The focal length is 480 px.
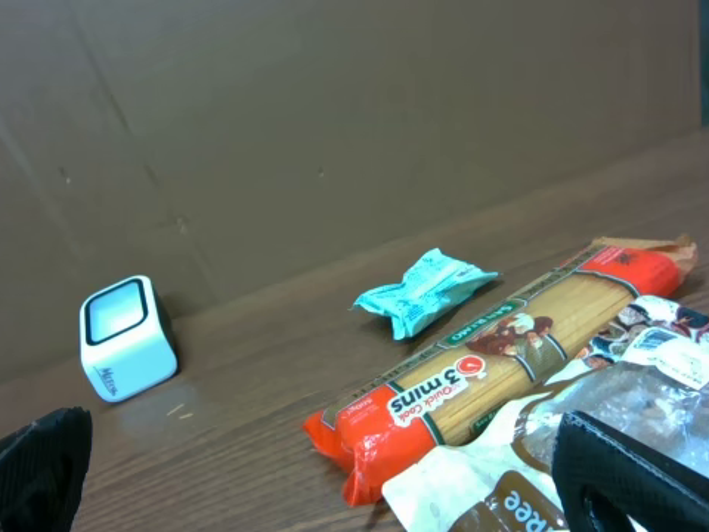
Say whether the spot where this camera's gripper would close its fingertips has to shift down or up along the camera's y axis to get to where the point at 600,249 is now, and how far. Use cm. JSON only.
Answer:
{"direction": "up", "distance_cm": 4.9}

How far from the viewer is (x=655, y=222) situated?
18.87 inches

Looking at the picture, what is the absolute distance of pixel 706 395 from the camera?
0.862ft

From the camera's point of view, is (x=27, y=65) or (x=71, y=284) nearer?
(x=27, y=65)

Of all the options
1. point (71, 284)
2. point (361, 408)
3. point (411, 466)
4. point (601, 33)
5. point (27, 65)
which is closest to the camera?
point (411, 466)

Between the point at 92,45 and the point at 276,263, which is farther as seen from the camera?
the point at 276,263

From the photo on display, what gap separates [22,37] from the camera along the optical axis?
499mm

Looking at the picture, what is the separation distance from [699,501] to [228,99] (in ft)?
1.875

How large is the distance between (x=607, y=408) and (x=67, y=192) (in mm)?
606

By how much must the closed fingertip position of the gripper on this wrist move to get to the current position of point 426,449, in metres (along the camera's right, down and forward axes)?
(0.050, 0.077, 0.200)

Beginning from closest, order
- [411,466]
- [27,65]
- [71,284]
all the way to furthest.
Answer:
[411,466]
[27,65]
[71,284]

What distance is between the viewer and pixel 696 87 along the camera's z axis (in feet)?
2.014

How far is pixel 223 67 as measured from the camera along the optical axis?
537 millimetres

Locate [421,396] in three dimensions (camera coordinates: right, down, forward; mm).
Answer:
(43, 85, 315)

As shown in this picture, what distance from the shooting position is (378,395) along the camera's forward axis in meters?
0.328

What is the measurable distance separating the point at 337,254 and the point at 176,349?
23.8 cm

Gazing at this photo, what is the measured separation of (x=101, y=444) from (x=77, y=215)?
0.296 m

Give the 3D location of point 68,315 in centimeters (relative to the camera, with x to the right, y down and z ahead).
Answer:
(-39.9, 6.9, 63.7)

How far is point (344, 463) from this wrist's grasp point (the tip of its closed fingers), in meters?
0.227

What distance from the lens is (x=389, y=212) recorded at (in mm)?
629

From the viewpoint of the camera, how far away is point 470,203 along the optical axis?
2.091 feet

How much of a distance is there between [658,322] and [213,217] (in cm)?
48.3

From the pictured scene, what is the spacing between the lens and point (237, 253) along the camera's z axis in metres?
0.629

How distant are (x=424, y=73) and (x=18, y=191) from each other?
518 millimetres

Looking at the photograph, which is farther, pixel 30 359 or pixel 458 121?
pixel 30 359

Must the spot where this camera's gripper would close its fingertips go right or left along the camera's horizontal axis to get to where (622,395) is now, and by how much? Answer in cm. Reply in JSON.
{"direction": "right", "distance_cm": 15.9}

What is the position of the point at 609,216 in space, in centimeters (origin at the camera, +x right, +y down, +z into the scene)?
(26.3, -5.1, 51.5)
